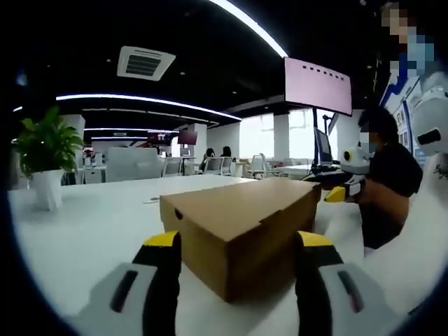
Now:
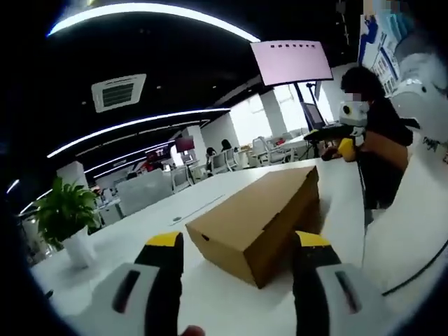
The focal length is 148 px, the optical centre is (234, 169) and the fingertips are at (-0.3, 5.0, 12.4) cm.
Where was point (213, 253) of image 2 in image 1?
[183, 241]
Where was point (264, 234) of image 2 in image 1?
[259, 230]
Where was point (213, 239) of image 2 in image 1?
[189, 218]
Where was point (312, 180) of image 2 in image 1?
[315, 197]
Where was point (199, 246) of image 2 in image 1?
[166, 221]
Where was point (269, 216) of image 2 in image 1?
[268, 211]
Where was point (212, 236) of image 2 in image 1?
[188, 214]
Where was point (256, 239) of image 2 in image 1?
[249, 231]
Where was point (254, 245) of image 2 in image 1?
[244, 238]
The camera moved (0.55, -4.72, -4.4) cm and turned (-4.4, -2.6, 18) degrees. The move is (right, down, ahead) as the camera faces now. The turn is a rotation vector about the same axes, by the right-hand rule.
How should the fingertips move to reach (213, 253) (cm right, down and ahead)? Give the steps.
In image 1: (183, 241)
Lens distortion: too large to triangulate
Depth by eye: about 21.2 cm
Right of the camera: about -3.5 cm
Down from the camera: about 13.6 cm
Offset = (right, down, depth) - fingertips = (-3.5, 13.6, 21.2) - (-0.3, 5.0, 12.4) = (-3.2, 8.6, 8.8) cm
Between the fingers? no
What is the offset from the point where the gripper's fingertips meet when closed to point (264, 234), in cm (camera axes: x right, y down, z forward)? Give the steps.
In image 1: (259, 230)
Lens distortion: too large to triangulate
Depth by eye: about 17.0 cm
Right of the camera: about 3.7 cm
Down from the camera: about 8.1 cm
Offset = (right, down, depth) - fingertips = (3.7, 8.1, 17.0) - (-0.3, 5.0, 12.4) = (4.0, 3.1, 4.6) cm
Between the fingers? no
